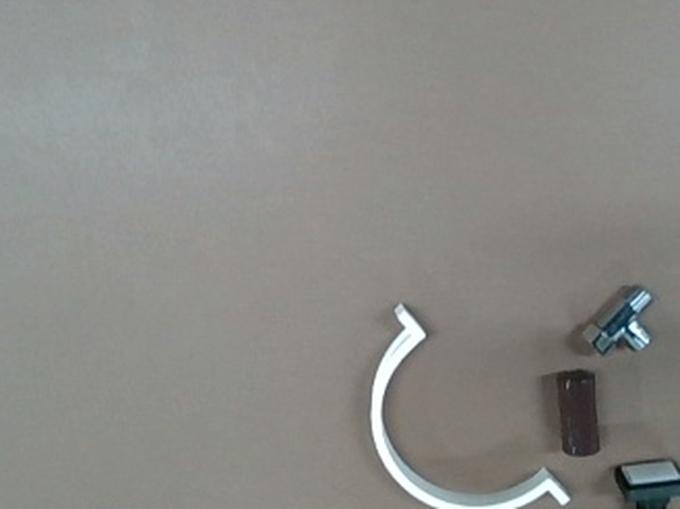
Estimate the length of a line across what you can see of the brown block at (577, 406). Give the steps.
Physical size ≈ 6.5 cm
Endpoints: (575, 371), (580, 456)
Size in the image = √((580 − 575)² + (456 − 371)²) = 85 px
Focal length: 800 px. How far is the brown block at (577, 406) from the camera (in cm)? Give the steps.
Depth = focal length × physical size / size in the image = 800 × 6.5 / 85 = 61.2 cm
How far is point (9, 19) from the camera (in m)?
0.575
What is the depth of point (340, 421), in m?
0.624
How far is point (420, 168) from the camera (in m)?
0.602
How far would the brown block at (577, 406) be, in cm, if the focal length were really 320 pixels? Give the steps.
Depth = focal length × physical size / size in the image = 320 × 6.5 / 85 = 24.5 cm
